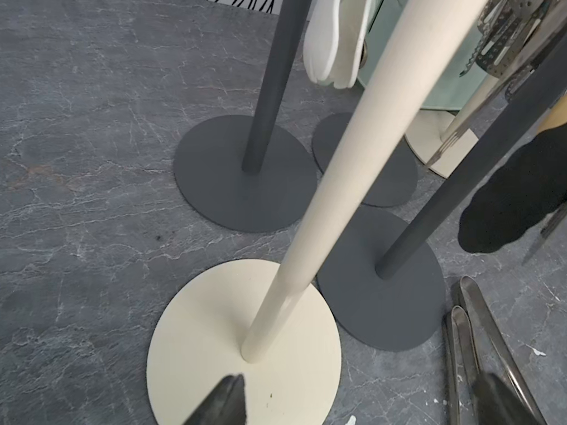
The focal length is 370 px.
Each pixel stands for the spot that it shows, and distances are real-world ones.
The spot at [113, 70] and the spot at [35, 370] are 27.2 cm apart.
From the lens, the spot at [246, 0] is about 58.1 cm away.
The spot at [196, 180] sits 36.9 cm from the camera.
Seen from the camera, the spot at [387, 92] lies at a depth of 11.2 cm.
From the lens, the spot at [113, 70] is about 41.9 cm away.
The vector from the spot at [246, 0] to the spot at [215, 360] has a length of 50.0 cm.
